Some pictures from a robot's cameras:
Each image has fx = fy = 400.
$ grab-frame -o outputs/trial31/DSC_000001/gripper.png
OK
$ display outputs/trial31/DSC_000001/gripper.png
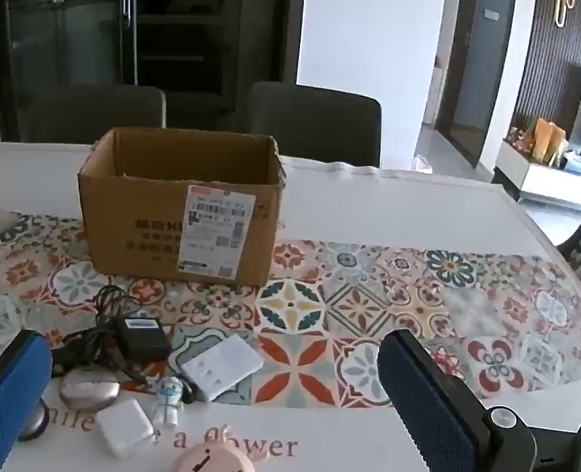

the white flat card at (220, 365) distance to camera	392 mm
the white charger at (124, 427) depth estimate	299 mm
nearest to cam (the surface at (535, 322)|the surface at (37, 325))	The surface at (37, 325)
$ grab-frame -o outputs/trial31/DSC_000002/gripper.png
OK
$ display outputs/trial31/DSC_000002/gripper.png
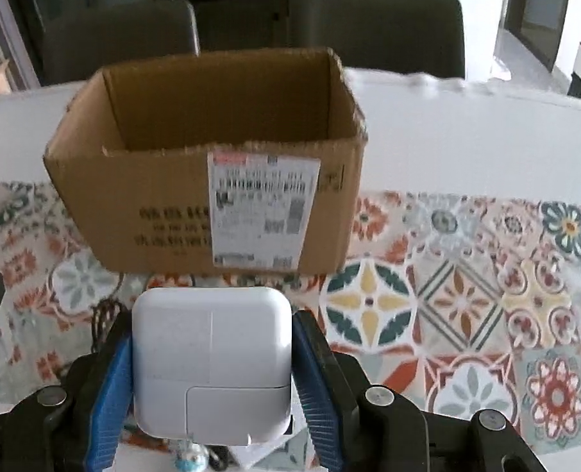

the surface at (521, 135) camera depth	523 mm
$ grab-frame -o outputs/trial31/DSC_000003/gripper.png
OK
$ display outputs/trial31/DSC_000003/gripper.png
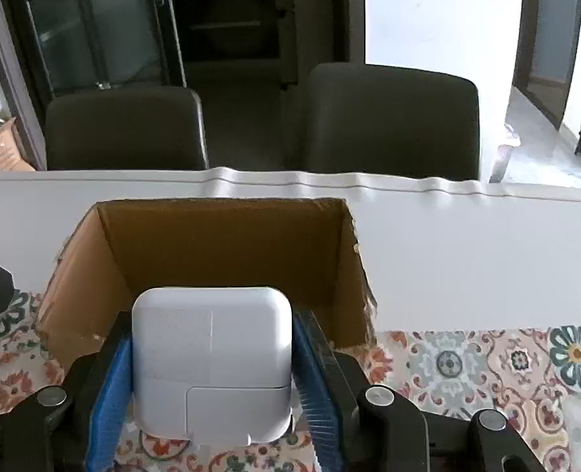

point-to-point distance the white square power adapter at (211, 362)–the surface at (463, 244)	501 mm
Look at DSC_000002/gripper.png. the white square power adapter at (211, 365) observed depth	93 mm
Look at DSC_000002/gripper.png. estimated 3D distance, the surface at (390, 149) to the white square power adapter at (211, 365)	451 mm
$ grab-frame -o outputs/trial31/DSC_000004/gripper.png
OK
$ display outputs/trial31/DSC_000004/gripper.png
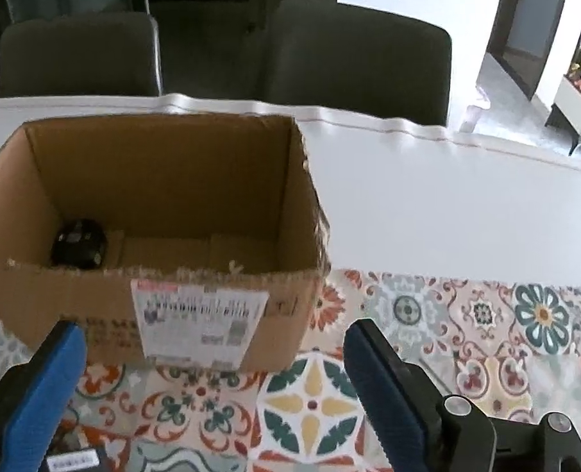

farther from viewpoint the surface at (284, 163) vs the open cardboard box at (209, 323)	The surface at (284, 163)
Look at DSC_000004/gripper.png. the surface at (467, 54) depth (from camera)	1317 mm
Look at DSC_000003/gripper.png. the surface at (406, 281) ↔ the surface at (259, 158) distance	1633 mm
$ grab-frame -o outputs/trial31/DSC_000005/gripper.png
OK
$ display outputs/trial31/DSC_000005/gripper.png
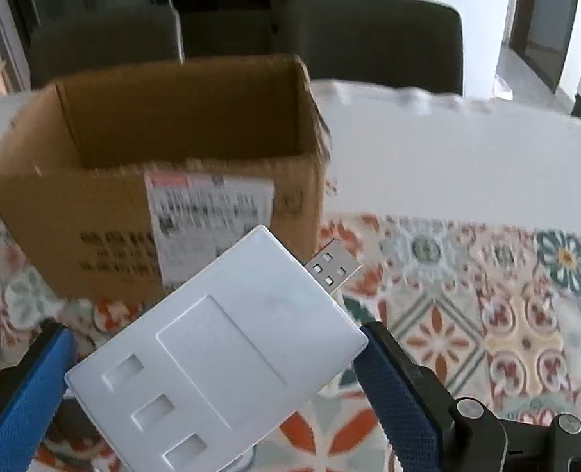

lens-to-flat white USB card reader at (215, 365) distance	101 mm
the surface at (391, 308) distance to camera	333 mm
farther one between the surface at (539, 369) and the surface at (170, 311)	The surface at (539, 369)
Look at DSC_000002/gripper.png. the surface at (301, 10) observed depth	734 mm
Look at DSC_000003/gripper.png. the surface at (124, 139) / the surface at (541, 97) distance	3550 mm
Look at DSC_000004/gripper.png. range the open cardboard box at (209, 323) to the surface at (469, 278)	309 mm
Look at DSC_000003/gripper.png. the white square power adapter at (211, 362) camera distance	97 mm
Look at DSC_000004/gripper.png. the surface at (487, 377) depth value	337 mm
